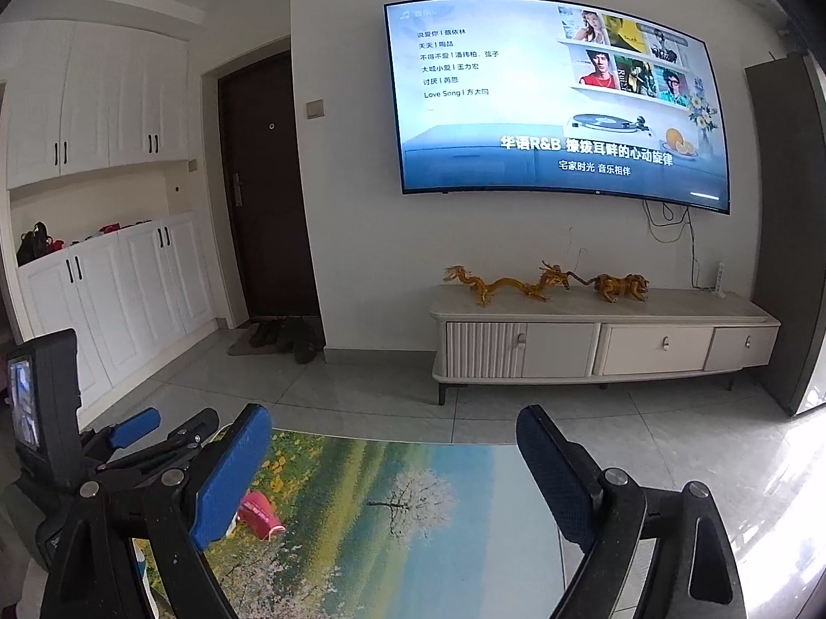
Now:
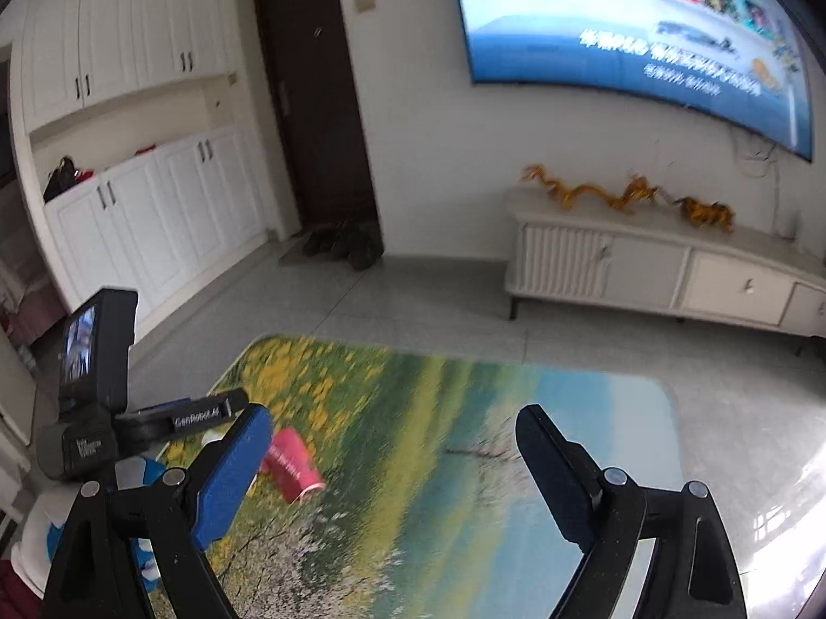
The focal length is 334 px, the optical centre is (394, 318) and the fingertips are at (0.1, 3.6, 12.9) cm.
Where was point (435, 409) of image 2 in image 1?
[361, 476]
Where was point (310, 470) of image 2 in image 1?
[275, 517]
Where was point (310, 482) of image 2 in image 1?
[276, 524]
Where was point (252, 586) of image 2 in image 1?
[238, 597]
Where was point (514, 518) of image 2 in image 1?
[415, 544]
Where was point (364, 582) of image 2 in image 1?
[317, 588]
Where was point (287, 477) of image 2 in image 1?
[259, 521]
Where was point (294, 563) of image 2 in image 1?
[268, 580]
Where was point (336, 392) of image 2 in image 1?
[288, 467]
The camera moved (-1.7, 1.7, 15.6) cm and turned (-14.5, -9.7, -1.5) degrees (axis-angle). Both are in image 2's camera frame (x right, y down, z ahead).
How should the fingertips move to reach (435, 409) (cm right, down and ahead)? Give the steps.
Same point in image 1: (361, 476)
Lens distortion: too large to triangulate
Depth ≈ 33.6 cm
Right of the camera ≈ 4.3 cm
Down from the camera ≈ 9.5 cm
From the fingertips = (right, down, depth) - fingertips = (4.3, 9.5, 33.6) - (0.1, 3.6, 12.9) = (4.2, 5.9, 20.7) cm
If I closed now, would that point be between the fingertips? no
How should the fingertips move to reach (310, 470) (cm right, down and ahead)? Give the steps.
Same point in image 1: (275, 517)
Lens distortion: too large to triangulate
Depth ≈ 27.3 cm
Right of the camera ≈ -7.5 cm
Down from the camera ≈ 13.8 cm
From the fingertips = (right, down, depth) - fingertips = (-7.5, 13.8, 27.3) - (0.1, 3.6, 12.9) = (-7.6, 10.2, 14.4) cm
If I closed now, would that point be between the fingertips? no
